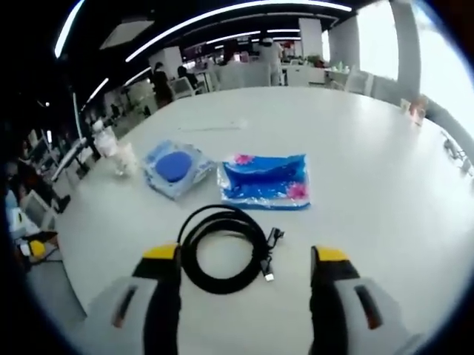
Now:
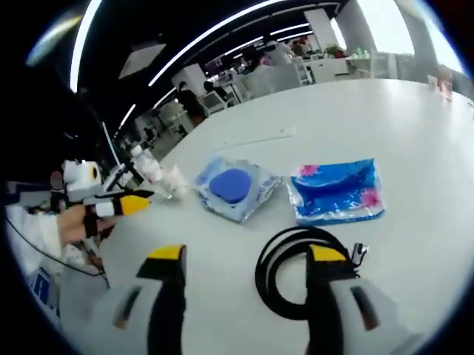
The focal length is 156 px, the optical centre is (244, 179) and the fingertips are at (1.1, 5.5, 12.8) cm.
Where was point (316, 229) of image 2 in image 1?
[237, 211]
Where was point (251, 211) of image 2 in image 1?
[184, 189]
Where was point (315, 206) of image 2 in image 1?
[241, 191]
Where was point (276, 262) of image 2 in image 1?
[198, 237]
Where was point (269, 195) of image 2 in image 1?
[202, 177]
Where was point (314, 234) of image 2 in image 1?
[235, 215]
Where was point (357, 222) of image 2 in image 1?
[279, 210]
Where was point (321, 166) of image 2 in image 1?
[256, 157]
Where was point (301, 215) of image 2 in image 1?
[227, 197]
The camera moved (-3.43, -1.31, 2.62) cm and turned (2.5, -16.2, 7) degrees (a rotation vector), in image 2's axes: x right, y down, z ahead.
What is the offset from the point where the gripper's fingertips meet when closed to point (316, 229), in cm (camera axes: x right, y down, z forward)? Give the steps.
Same point in image 1: (237, 211)
Lens distortion: too large to triangulate
Depth by eye ≈ 16.7 cm
Right of the camera ≈ 8.8 cm
Down from the camera ≈ 6.1 cm
Offset = (right, down, depth) - fingertips = (8.8, 6.1, 16.7) - (1.1, 5.5, 12.8) = (7.7, 0.6, 3.9) cm
Between the fingers? no
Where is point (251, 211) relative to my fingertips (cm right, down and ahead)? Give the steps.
Same point in image 1: (184, 189)
Lens distortion: too large to triangulate
Depth by eye ≈ 23.0 cm
Right of the camera = (x - centre x) × depth / focal length = (251 - 244) × 23.0 / 156 = 1.0 cm
Down from the camera = (y - centre y) × depth / focal length = (211 - 179) × 23.0 / 156 = 4.7 cm
Offset = (right, down, depth) - fingertips = (1.0, 4.7, 23.0) - (1.1, 5.5, 12.8) = (-0.1, -0.8, 10.2) cm
Between the fingers? no
